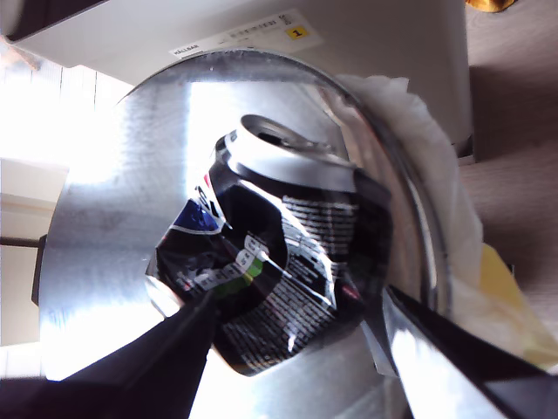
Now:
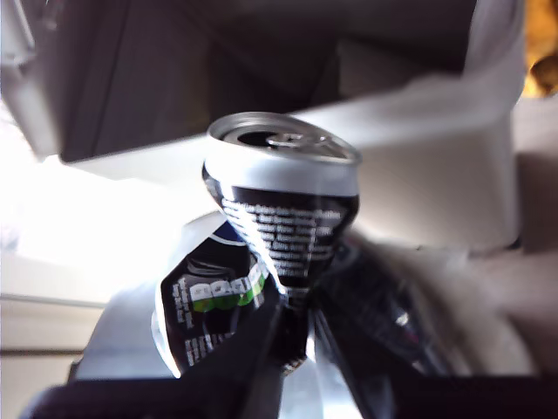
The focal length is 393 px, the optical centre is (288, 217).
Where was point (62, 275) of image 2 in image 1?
[26, 167]
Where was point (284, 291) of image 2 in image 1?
moved
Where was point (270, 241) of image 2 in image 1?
moved
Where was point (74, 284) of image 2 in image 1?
[40, 176]
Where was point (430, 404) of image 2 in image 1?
on the gripper
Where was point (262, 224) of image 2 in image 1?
moved
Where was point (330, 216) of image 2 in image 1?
moved
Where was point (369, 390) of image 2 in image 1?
on the gripper
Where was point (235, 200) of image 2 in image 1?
moved
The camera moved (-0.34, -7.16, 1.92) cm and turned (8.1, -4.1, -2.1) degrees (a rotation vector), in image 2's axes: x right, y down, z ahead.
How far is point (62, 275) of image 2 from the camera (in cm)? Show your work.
Same point in image 1: (26, 167)
Lens distortion: small
With the camera's turn undone = (26, 167) rotated by (-8.1, 4.1, 2.1) degrees = (68, 215)
Disparity in y = 215 - 275 = -60 px
Pixels from centre = 215 - 217 = -2 px
Depth = (focal length * move down - pixels from centre * move ahead) / disparity = (393 * (-7.16) - (-2) * 1.92) / (-60) = (-2813.88 - (-3.84)) / (-60) = -2810.04 / (-60) = 46.8 cm
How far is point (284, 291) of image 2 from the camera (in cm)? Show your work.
Same point in image 1: it moved, so can't triangulate
Depth by eye ≈ 11.8 cm
